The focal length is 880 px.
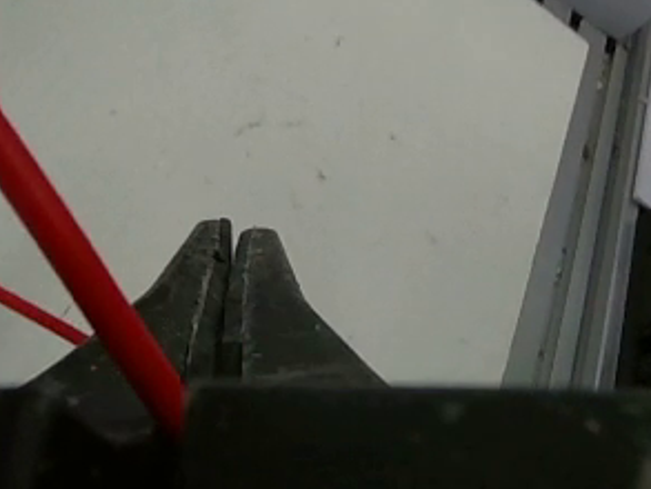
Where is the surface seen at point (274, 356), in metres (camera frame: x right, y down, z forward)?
(-0.005, 0.011, 0.090)

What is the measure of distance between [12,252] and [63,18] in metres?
0.11

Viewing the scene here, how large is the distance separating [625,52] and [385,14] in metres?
0.22

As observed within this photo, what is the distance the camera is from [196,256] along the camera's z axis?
0.12 meters

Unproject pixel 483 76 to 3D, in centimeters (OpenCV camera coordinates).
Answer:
(8.3, -8.9, 46.0)

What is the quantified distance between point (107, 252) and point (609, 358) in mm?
232

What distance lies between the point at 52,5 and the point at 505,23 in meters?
0.27

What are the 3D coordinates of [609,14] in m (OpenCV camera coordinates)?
(0.196, -0.159, 0.599)

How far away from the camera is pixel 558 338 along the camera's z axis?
0.40m

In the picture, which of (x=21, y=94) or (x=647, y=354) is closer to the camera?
(x=21, y=94)

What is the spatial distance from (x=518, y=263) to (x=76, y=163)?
204 millimetres

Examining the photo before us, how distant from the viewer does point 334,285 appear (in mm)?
341

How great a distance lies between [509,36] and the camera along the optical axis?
49.2 cm

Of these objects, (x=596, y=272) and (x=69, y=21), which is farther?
(x=596, y=272)

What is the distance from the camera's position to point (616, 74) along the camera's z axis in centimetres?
56.5

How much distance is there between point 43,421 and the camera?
0.04 metres

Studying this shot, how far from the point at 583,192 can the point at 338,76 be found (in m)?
0.15

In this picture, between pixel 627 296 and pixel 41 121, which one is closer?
pixel 41 121

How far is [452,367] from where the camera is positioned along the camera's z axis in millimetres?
353

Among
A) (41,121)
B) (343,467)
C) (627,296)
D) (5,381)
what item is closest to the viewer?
(343,467)

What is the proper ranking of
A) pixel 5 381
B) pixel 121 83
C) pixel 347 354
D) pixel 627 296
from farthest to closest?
pixel 627 296
pixel 121 83
pixel 5 381
pixel 347 354

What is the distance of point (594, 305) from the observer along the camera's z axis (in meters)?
0.42

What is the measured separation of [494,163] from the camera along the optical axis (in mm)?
429
